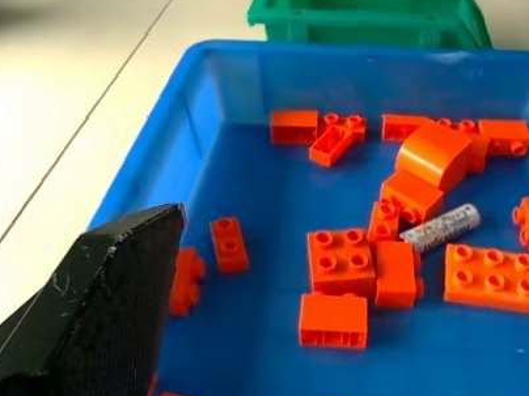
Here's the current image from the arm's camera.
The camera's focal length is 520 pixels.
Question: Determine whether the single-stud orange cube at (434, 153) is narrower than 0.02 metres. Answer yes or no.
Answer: no

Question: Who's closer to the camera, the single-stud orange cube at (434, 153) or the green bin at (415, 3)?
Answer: the single-stud orange cube

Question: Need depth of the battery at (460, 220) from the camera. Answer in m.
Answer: 0.268 metres

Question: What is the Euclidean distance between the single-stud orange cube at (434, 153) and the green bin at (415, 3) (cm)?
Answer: 18.9 centimetres

